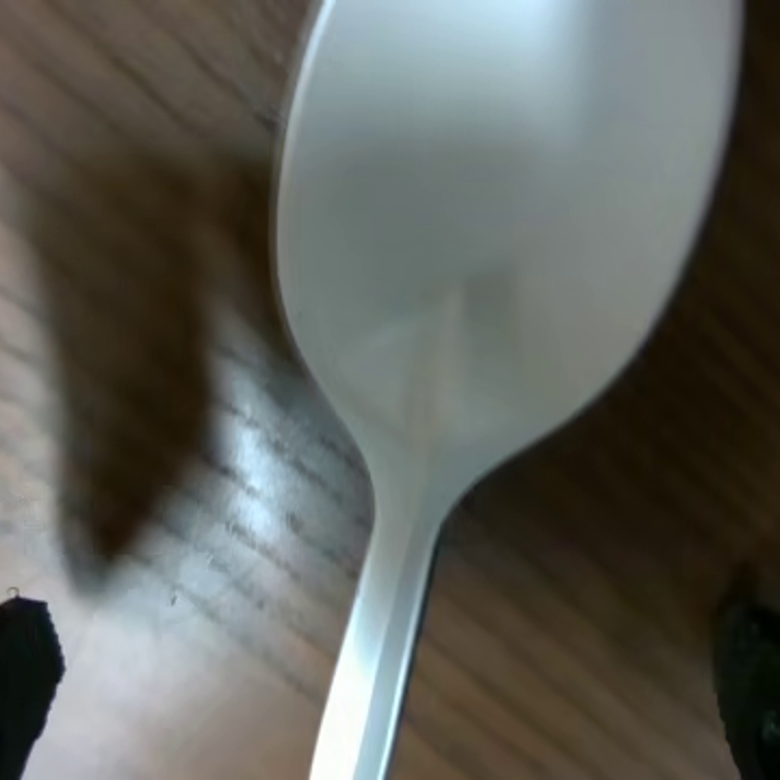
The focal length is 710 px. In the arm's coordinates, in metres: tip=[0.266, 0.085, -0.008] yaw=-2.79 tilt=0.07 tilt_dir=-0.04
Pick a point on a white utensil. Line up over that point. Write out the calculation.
White utensil: pixel (508, 131)
Where the gripper would land: (371, 617)
Error right in the picture ≈ 0.013 m
Error up in the picture ≈ 0.065 m
Picture right, in the arm's axes = (cos(yaw), sin(yaw)) = (cos(-2.79), sin(-2.79)) = (-0.939, -0.344)
Picture up, in the arm's axes = (-sin(yaw), cos(yaw)) = (0.344, -0.939)
Move = error right × picture right + error up × picture up = 0.013 × (-0.939, -0.344) + 0.065 × (0.344, -0.939) = (0.010, -0.066) m
New position = tip + move = (0.266, 0.085) + (0.010, -0.066) = (0.276, 0.019) m
Distance to move = √(0.010² + (-0.066)²) = 0.067 m
Lined up already (within 0.02 m)? 0.067 ≥ 0.02, so no
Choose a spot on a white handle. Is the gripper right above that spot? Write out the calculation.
White handle: pixel (358, 716)
Where the gripper would land: (371, 617)
Error right in the picture ≈ -0.001 m
Error up in the picture ≈ -0.021 m
Picture right, in the arm's axes = (cos(yaw), sin(yaw)) = (cos(-2.79), sin(-2.79)) = (-0.939, -0.344)
Picture up, in the arm's axes = (-sin(yaw), cos(yaw)) = (0.344, -0.939)
Move = error right × picture right + error up × picture up = -0.001 × (-0.939, -0.344) + (-0.021) × (0.344, -0.939) = (-0.006, 0.020) m
New position = tip + move = (0.266, 0.085) + (-0.006, 0.020) = (0.260, 0.105) m
Distance to move = √((-0.006)² + 0.020²) = 0.021 m
Lined up (within 0.02 m)? 0.021 ≥ 0.02, so no
